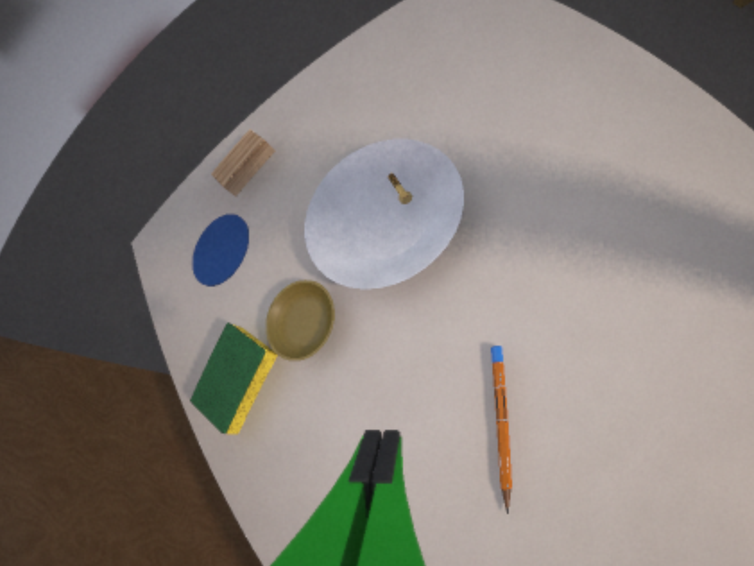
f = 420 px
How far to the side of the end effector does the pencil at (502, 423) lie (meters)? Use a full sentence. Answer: To be in line with the pencil at (502, 423), the fingertips should slide 0.075 meters right.
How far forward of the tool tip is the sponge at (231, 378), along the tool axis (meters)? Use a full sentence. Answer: For the fingertips to be even with the sponge at (231, 378), the arm must advance 0.264 meters.
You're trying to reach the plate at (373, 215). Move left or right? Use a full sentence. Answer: With respect to the fingers, the plate at (373, 215) is located on the left.
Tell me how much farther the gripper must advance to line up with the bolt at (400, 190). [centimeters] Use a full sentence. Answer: The forward offset of the bolt at (400, 190) from the gripper's fingertips along the approach axis is 31.6 centimeters.
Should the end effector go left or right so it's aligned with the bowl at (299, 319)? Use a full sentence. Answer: The bowl at (299, 319) is positioned to the gripper's left.
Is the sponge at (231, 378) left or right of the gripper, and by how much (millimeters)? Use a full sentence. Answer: The side-to-side move that centers the gripper on the sponge at (231, 378) is 197 millimeters left.
